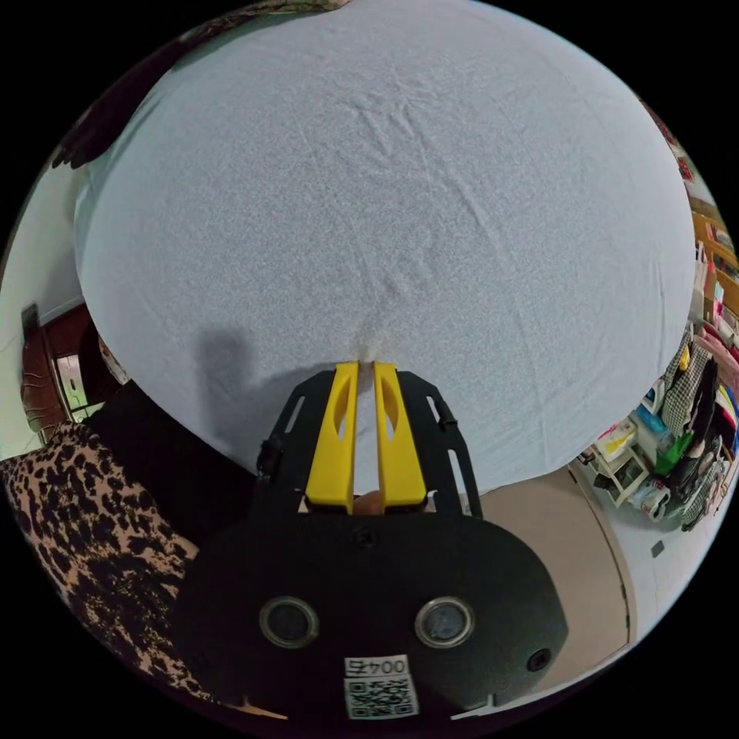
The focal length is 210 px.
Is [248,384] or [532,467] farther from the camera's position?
[532,467]

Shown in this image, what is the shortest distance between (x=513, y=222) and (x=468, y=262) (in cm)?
5.0

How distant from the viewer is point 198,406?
20.5 centimetres

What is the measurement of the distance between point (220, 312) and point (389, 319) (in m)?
0.14

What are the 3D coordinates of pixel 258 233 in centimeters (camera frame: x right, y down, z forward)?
(-7.8, -9.9, 11.8)

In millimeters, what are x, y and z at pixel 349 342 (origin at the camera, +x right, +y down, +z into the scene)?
(-16, -26, 161)

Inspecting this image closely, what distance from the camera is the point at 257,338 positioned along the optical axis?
0.16m

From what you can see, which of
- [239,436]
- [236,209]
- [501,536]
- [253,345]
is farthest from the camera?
[239,436]

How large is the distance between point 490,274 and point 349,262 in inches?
3.96

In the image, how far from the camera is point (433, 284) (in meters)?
0.14

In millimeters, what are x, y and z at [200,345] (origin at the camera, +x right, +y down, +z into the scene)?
(-159, -29, 162)

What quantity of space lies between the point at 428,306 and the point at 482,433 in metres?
0.15

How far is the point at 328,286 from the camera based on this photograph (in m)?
0.14

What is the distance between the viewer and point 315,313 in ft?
0.49

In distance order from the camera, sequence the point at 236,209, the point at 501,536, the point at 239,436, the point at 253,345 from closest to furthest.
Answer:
the point at 501,536, the point at 236,209, the point at 253,345, the point at 239,436

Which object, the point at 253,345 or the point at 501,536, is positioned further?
the point at 253,345

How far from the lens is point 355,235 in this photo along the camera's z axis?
0.12 metres

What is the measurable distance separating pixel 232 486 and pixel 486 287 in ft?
1.28

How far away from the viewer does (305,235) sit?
4.75 inches

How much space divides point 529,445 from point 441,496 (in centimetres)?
25.5

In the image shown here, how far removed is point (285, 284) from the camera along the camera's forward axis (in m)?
0.14

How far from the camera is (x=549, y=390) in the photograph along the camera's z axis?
7.18 inches
